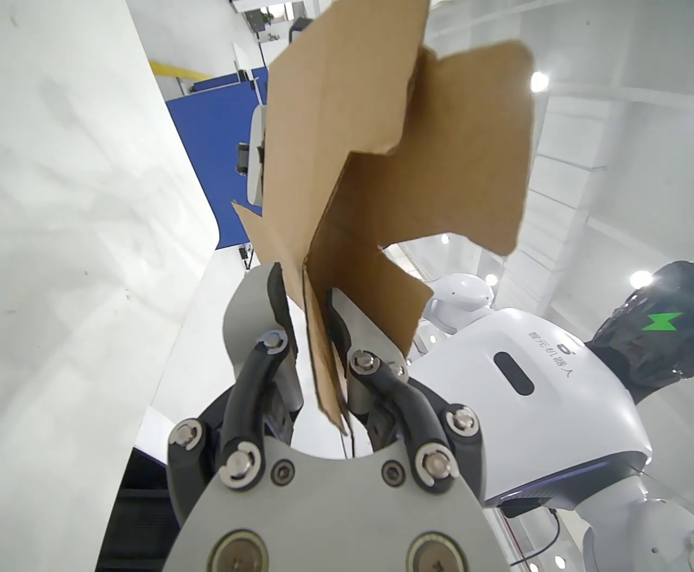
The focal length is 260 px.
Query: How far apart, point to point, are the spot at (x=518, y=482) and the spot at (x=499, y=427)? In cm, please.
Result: 6.8cm
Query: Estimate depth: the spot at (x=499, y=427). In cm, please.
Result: 33.4cm
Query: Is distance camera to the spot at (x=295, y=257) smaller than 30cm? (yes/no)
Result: yes
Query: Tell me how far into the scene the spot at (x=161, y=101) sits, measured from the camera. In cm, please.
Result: 44.1cm
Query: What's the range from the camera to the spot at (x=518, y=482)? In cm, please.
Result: 30.9cm
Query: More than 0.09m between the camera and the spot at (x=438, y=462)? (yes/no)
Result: no
